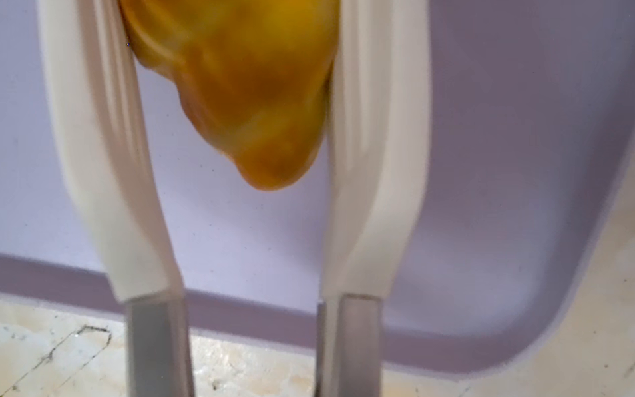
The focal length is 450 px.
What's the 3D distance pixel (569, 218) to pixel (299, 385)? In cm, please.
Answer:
10.7 cm
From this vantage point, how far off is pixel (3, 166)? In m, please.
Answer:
0.132 m
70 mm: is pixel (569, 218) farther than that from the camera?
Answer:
yes
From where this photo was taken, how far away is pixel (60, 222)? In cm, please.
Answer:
13.9 cm
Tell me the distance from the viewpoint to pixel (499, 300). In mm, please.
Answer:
167 mm
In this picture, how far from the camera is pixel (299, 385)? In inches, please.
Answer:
6.6 in
